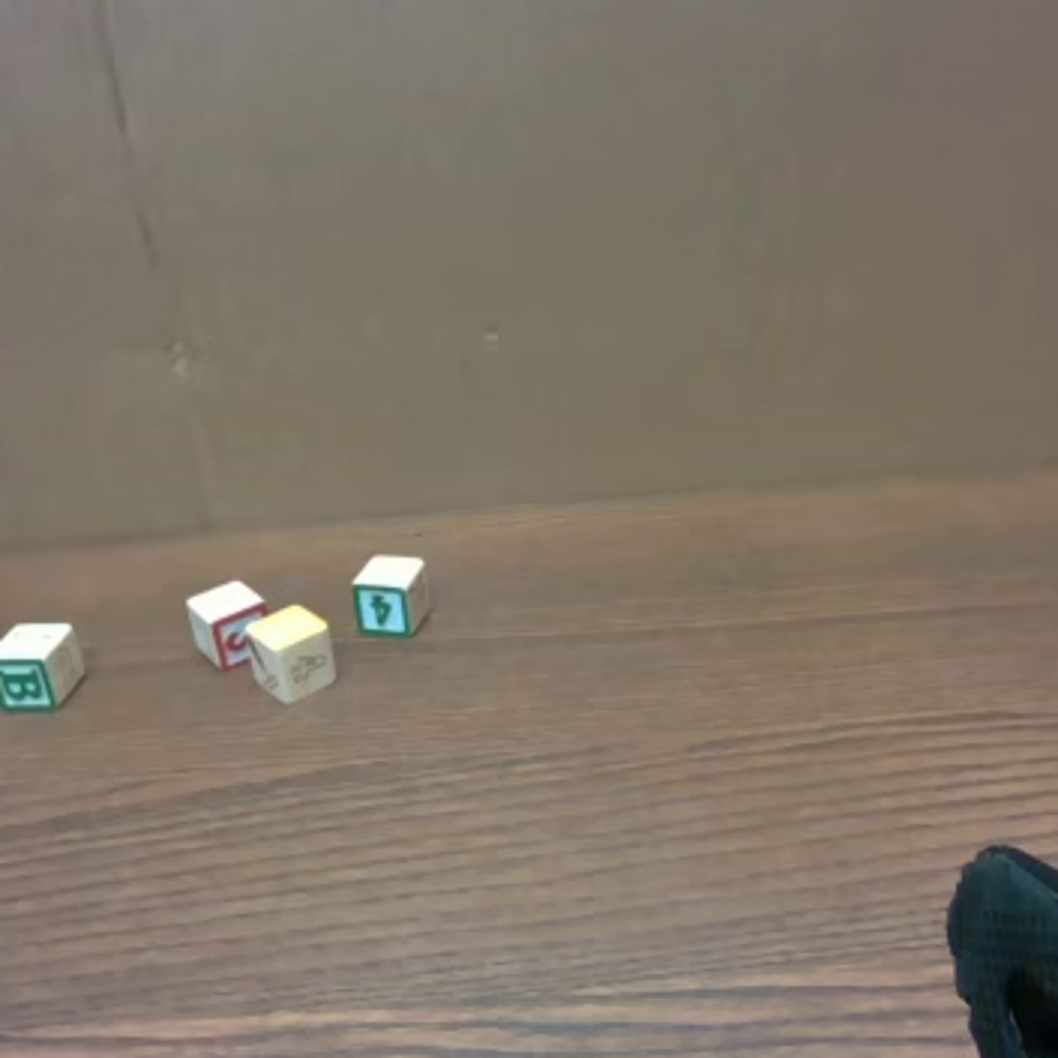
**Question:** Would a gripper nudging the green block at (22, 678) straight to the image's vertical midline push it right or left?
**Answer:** right

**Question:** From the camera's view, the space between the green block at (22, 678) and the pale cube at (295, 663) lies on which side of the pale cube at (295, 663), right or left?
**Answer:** left

